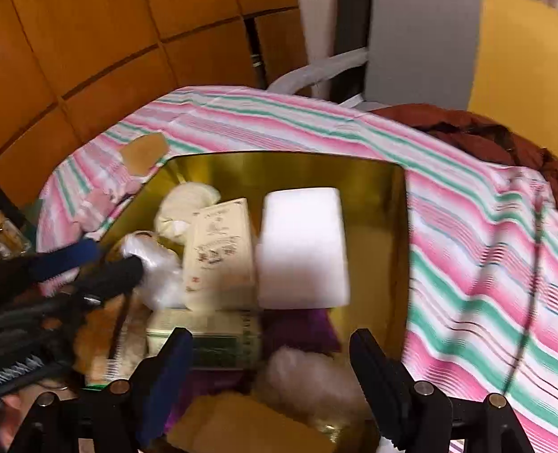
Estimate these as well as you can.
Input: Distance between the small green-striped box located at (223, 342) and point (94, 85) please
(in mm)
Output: 876
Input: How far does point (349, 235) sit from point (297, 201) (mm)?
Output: 72
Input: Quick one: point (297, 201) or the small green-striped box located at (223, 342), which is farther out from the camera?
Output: point (297, 201)
